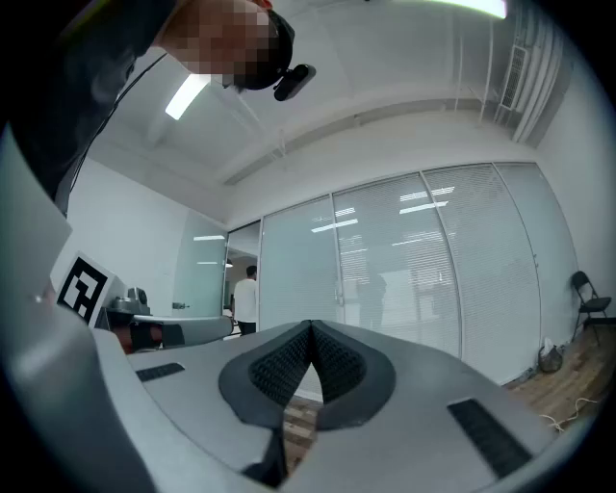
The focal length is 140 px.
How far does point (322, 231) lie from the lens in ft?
5.243

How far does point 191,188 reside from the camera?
82.53 inches

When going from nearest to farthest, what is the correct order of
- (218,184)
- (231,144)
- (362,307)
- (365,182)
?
(362,307) < (365,182) < (231,144) < (218,184)

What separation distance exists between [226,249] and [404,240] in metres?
2.619

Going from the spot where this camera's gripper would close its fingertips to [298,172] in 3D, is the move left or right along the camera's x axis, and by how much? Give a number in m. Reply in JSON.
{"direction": "left", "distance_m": 0.183}

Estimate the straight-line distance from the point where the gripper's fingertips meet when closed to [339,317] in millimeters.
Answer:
1331

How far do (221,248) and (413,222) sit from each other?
274.5 cm

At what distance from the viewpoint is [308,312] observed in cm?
140.0

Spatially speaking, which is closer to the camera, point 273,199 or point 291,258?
point 291,258

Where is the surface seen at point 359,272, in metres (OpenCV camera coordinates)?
(0.449, 0.239, 1.311)

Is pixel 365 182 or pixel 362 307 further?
pixel 365 182

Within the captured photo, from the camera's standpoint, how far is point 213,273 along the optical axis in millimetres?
2061

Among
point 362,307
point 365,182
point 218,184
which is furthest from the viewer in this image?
point 218,184

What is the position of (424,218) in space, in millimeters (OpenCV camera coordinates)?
(1083, -271, 1171)

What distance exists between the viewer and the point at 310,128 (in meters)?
1.805

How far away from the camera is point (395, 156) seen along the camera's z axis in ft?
4.808

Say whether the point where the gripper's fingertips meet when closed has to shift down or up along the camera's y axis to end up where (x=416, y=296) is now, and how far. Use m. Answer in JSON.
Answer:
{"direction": "down", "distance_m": 0.367}

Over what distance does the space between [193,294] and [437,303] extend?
9.490ft

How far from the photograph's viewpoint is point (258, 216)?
2152 mm

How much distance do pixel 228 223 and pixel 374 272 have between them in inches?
100.54

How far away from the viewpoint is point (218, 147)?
6.347ft

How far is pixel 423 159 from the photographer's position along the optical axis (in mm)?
1298

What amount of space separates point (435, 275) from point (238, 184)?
356.5cm

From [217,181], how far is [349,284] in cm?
306.6

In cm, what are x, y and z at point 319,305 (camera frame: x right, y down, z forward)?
(7.5, 58.6, 137.5)

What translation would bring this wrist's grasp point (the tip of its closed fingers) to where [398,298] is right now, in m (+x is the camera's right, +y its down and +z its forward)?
(0.756, 0.389, 0.994)
